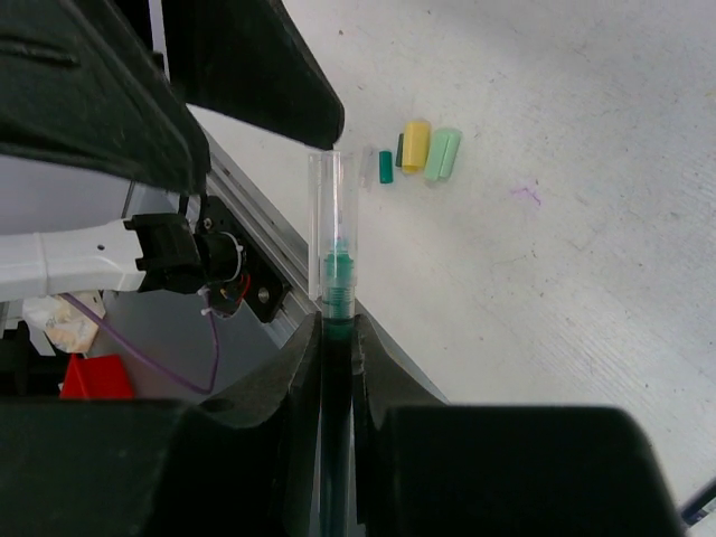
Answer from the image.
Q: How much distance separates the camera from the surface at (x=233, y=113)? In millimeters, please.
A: 154 mm
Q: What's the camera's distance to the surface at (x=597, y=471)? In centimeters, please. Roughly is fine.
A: 3 cm
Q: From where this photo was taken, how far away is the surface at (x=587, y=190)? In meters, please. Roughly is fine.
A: 0.33 m
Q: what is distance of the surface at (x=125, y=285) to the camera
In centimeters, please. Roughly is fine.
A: 46 cm
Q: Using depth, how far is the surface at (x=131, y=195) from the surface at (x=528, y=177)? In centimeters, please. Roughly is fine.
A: 69 cm
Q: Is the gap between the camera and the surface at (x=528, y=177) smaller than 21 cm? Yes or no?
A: no
